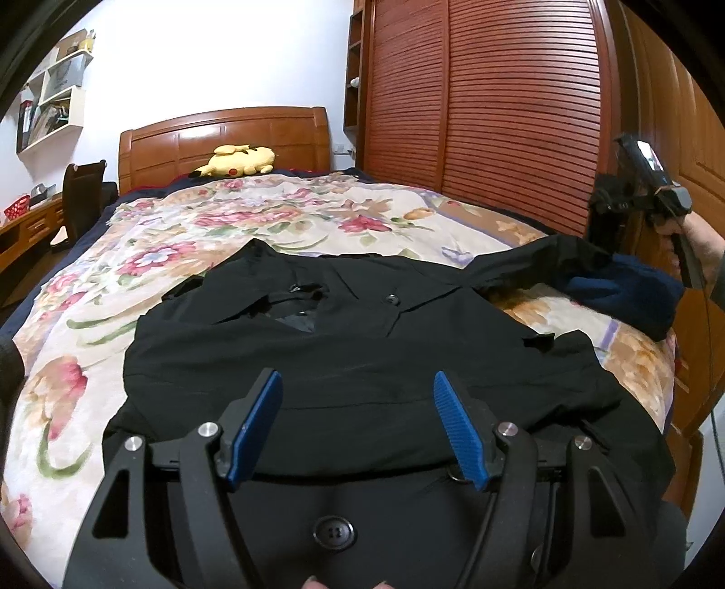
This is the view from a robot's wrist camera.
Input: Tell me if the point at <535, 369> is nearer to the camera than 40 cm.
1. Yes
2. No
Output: 1. Yes
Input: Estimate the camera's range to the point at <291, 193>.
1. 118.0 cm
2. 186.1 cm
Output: 1. 118.0 cm
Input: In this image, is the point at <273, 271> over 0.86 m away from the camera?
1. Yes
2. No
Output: 2. No
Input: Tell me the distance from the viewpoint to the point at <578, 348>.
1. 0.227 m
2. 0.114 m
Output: 1. 0.227 m
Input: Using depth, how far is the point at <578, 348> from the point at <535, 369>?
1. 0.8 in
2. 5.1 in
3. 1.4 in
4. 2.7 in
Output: 4. 2.7 in
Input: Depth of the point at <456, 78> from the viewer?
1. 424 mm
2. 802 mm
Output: 2. 802 mm
